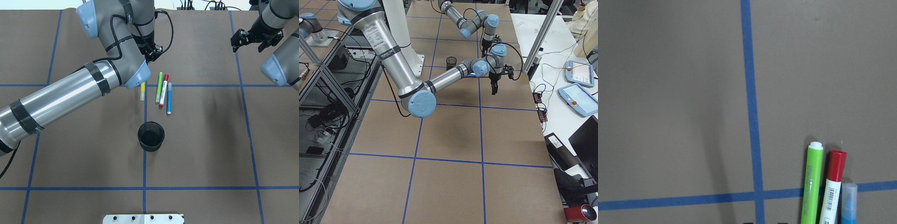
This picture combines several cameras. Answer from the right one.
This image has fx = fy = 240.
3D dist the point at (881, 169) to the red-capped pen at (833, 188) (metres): 0.06
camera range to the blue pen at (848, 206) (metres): 0.25
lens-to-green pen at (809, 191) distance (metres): 0.25
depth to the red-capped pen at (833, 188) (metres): 0.25
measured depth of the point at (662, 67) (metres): 0.25
